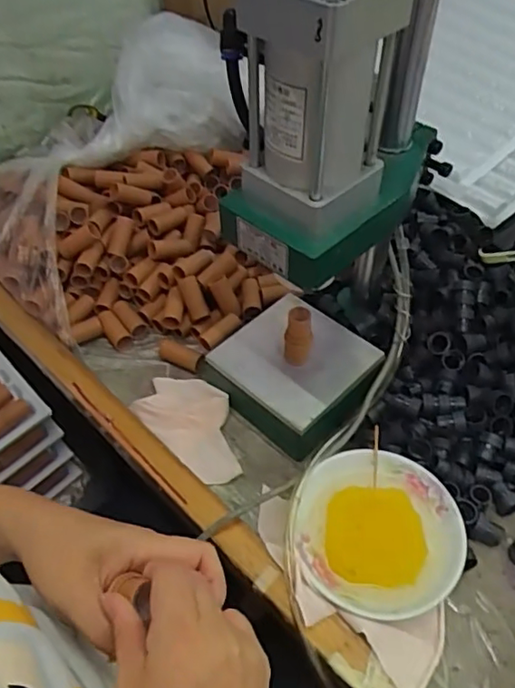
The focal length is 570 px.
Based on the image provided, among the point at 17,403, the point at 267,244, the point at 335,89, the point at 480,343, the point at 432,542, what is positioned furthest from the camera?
the point at 17,403

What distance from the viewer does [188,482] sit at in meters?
0.493

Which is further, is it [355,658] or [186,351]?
[186,351]

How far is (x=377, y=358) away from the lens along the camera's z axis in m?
0.547

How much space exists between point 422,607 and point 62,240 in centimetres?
50.8

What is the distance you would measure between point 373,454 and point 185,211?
0.368 metres

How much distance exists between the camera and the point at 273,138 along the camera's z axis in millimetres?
361

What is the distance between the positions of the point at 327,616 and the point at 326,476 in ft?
0.360

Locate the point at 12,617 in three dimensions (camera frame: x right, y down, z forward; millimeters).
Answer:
(-117, 131, 274)

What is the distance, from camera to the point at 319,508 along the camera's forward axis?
0.477 meters

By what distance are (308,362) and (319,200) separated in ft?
0.669

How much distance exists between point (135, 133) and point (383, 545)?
1.745ft

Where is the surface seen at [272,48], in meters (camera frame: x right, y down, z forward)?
(0.008, -0.163, 0.313)

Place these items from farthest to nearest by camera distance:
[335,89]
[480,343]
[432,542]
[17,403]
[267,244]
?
1. [17,403]
2. [480,343]
3. [432,542]
4. [267,244]
5. [335,89]

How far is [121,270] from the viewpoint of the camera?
645 millimetres

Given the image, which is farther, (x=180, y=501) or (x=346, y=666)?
(x=180, y=501)

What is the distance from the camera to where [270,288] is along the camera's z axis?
2.030ft

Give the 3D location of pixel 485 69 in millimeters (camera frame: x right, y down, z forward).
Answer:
(287, -345, 719)

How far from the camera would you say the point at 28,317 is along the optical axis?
0.615 meters

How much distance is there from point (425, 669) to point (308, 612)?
8.8 centimetres

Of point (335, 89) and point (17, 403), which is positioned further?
point (17, 403)

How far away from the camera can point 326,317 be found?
57.9 cm

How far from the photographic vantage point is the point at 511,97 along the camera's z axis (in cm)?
69.6
